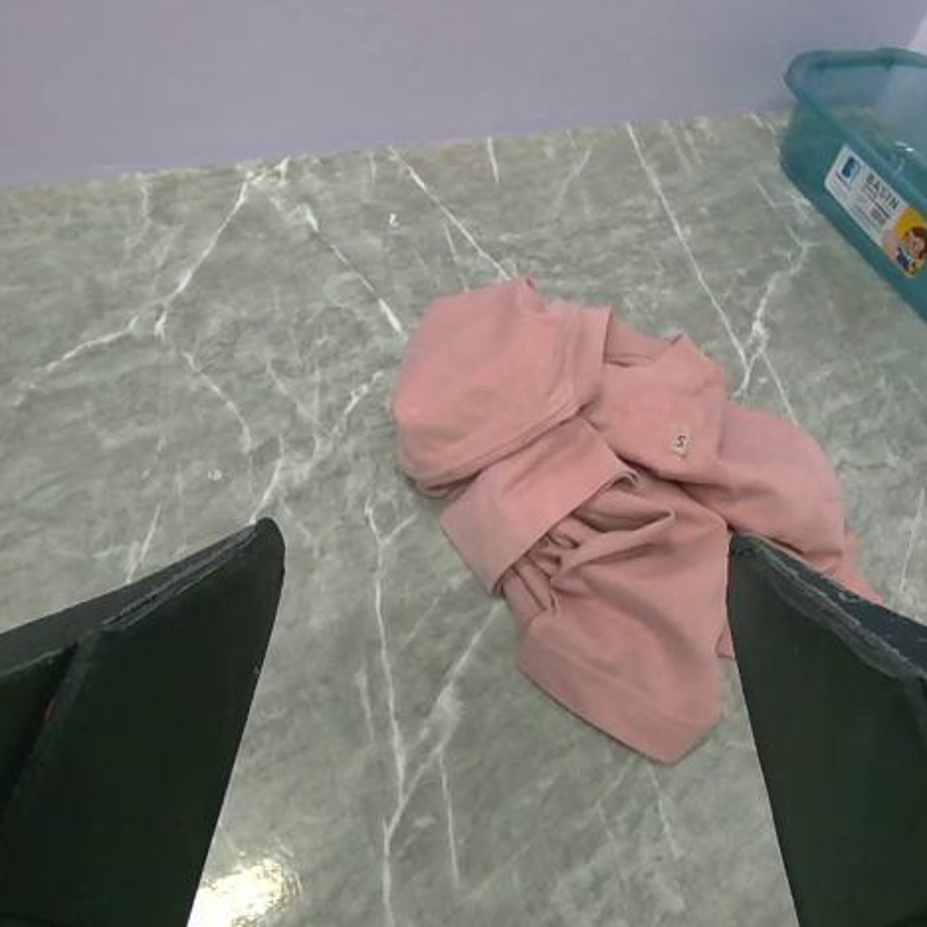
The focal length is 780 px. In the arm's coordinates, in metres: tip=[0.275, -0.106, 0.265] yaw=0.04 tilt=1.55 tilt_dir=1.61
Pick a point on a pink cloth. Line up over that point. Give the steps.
Pink cloth: at (595, 462)
Spot straight below the gripper: (401, 838)
Error right in the picture ≈ 0.075 m
Error up in the picture ≈ 0.169 m
Picture right, in the arm's axes = (cos(yaw), sin(yaw)) = (cos(0.04), sin(0.04)) = (0.999, 0.040)
Picture up, in the arm's axes = (-sin(yaw), cos(yaw)) = (-0.040, 0.999)
Move = error right × picture right + error up × picture up = 0.075 × (0.999, 0.040) + 0.169 × (-0.040, 0.999) = (0.068, 0.172) m
Target = tip + move = (0.275, -0.106) + (0.068, 0.172) = (0.343, 0.066) m
Distance to move = √(0.068² + 0.172²) = 0.185 m
Lined up before moving (within 0.02 m)? 0.185 ≥ 0.02, so no
